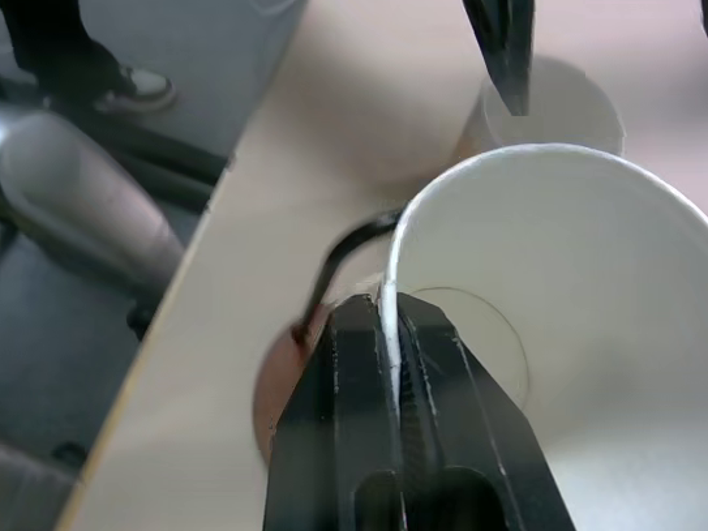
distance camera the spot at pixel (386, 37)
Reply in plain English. It's 35.8 cm away.
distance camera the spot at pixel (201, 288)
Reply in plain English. It's 26.1 cm away.
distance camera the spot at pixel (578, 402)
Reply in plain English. It's 13.7 cm away.
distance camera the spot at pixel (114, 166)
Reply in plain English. It's 42.1 cm away.
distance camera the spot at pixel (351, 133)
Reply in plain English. It's 32.0 cm away.
